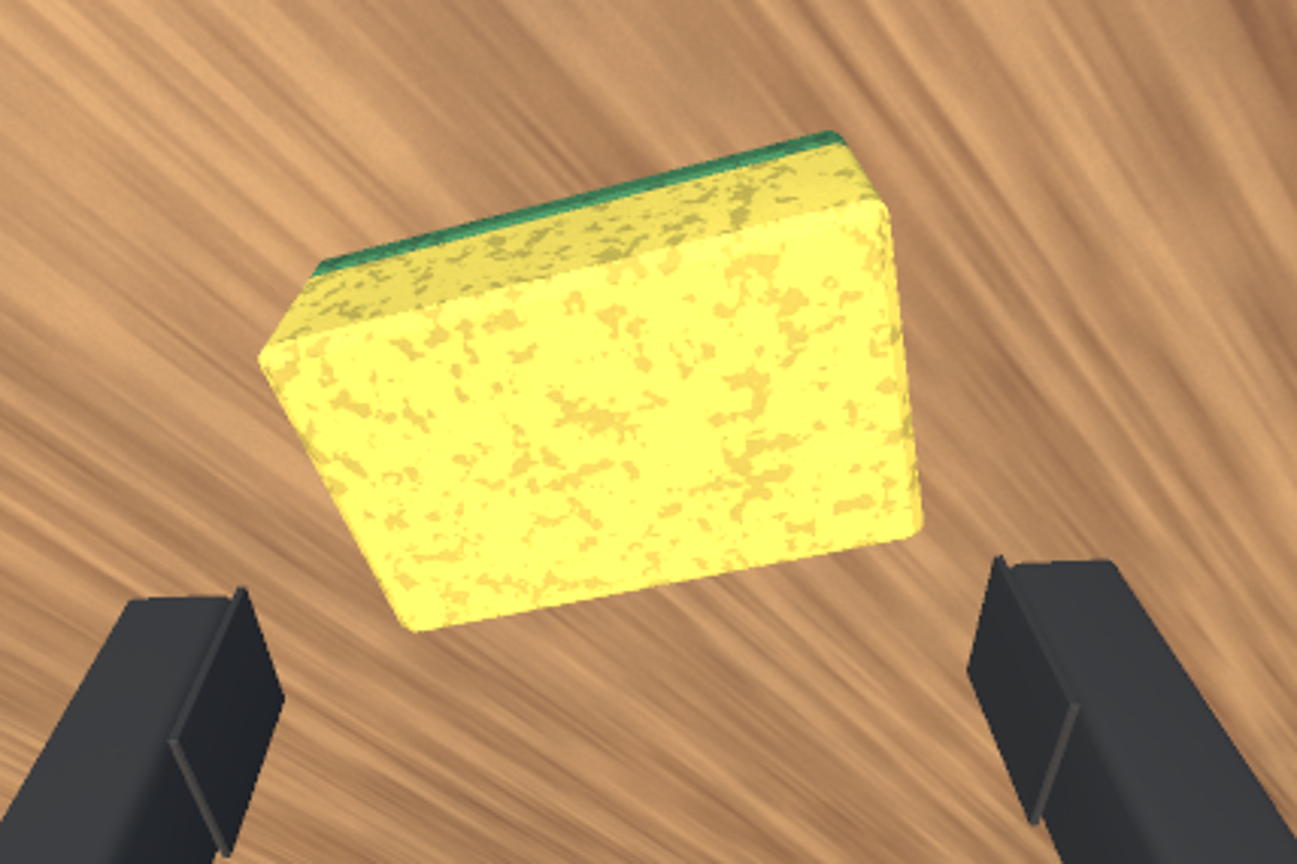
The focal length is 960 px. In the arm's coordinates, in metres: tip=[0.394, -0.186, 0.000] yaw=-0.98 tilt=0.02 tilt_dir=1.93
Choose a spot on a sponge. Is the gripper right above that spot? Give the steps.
Sponge: pixel (613, 386)
Going straight down, the gripper lands at: (624, 378)
Offset right in the image ≈ -0.001 m
Offset up in the image ≈ -0.002 m
Image right, in the arm's axes = (cos(yaw), sin(yaw)) = (cos(-0.98), sin(-0.98)) = (0.557, -0.830)
Image up, in the arm's axes = (-sin(yaw), cos(yaw)) = (0.830, 0.557)
Move = offset right · image right + offset up · image up = -0.001 · (0.557, -0.830) + (-0.002) · (0.830, 0.557) = (-0.002, 0.000) m
Goal = tip + move = (0.394, -0.186) + (-0.002, 0.000) = (0.392, -0.186) m
Distance to move = √((-0.002)² + 0.000²) = 0.002 m
Lined up (within 0.02 m)? 0.002 < 0.02, so yes
